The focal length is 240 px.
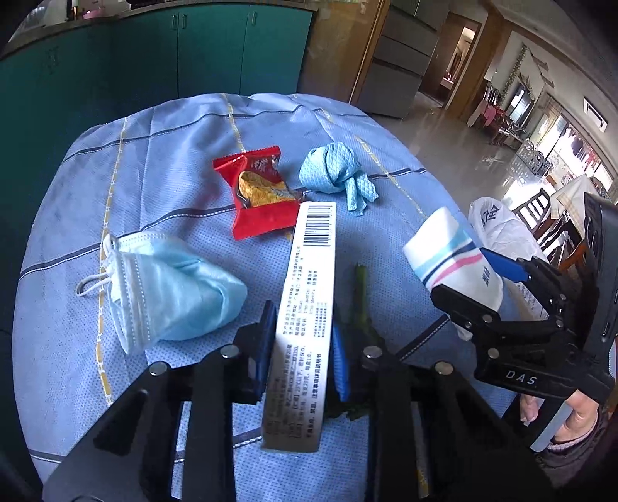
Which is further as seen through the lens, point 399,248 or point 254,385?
point 399,248

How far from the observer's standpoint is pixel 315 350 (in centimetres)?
9.0

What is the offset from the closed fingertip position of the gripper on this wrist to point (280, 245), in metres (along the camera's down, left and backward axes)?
(-0.037, 0.014, -0.047)

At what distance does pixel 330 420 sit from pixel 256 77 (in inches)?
68.00

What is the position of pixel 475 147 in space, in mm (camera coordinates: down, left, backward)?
(-1285, -2234, -2198)

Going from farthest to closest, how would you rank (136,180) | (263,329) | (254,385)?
(136,180), (263,329), (254,385)

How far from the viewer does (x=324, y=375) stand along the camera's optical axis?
0.08 meters

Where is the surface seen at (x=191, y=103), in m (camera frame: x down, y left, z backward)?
(-0.215, 0.161, -0.278)

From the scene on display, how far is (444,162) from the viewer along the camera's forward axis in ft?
5.05

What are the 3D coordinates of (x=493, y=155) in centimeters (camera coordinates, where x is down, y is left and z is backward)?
(-135.6, -282.2, -237.7)

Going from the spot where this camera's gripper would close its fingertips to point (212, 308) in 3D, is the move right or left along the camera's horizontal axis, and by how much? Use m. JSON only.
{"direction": "left", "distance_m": 0.042}

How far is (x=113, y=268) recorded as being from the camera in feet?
0.28

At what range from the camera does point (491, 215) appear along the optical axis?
364 mm

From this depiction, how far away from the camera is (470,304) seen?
0.12 meters

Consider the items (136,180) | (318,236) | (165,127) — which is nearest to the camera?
(318,236)

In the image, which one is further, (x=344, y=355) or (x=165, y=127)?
(x=165, y=127)

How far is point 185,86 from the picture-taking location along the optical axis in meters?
1.11

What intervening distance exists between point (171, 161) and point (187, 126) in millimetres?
75

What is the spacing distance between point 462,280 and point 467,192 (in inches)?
66.90

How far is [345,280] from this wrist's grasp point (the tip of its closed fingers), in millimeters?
52

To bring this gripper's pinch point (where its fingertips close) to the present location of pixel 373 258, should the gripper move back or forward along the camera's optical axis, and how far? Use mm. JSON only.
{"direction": "forward", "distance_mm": 55}

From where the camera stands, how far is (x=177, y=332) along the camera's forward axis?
0.10m

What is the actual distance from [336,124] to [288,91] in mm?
1501

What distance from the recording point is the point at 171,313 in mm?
93

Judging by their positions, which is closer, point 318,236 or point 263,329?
point 263,329

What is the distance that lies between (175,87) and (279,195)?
1533mm

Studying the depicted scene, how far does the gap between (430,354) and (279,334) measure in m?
0.12
